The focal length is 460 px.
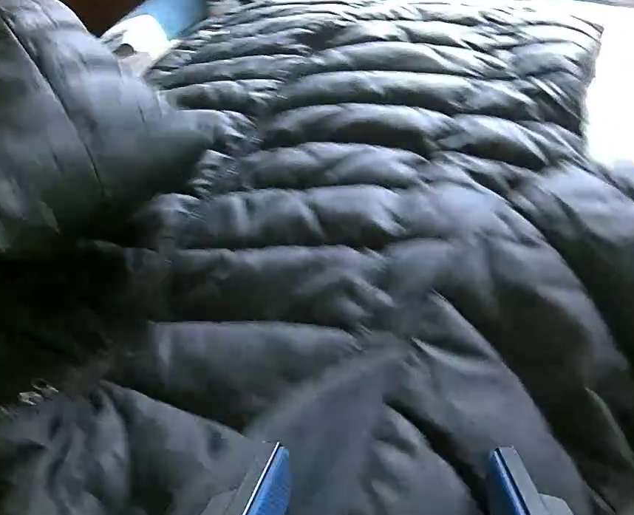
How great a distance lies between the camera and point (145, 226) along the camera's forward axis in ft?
0.848

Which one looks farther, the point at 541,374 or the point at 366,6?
the point at 366,6

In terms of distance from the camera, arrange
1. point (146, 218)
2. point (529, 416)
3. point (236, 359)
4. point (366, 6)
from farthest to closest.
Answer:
point (366, 6), point (146, 218), point (236, 359), point (529, 416)

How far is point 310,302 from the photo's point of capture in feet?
0.594

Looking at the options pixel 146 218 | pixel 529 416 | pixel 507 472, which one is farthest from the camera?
pixel 146 218

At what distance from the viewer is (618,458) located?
12.0cm

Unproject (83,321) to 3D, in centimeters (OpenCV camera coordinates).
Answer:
(-13.6, 3.1, 23.8)

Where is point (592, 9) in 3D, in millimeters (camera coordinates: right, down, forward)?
(268, -279, 365)

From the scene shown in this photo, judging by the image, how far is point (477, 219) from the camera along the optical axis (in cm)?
18.0

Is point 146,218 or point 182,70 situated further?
point 182,70

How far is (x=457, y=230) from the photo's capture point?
0.179m

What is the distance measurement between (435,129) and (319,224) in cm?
9.7

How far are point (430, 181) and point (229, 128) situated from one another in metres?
0.162

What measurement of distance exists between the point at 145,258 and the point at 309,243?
0.321ft

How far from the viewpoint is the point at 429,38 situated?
324 mm

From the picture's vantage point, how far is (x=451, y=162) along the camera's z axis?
0.228 m

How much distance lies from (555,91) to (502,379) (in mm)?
196

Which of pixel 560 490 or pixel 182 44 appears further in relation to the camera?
pixel 182 44

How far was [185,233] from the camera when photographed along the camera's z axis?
24.3 centimetres

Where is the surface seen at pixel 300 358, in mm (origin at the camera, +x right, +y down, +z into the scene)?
(-6, 37, 167)

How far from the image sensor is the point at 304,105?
31.0 centimetres

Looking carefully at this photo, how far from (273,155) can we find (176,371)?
0.479 feet

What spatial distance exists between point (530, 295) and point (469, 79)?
0.190 metres
